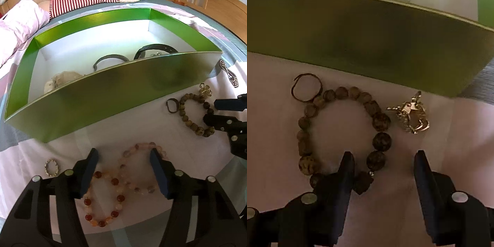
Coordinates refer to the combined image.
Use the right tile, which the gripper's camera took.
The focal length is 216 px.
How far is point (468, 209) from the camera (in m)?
0.067
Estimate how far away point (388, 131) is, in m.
0.131
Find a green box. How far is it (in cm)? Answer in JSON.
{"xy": [336, 36], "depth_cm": 10.4}
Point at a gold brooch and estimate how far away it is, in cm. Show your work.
Location: (411, 115)
Edge pixels: (404, 102), (421, 131)
Size in pixels = sqrt((421 - 404)**2 + (131 - 102)**2) = 34 px
Real size ~ 2.0 cm
Depth = focal length * real size / size in pixels = 216 * 2.0 / 34 = 12.7 cm
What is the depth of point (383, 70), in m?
0.128
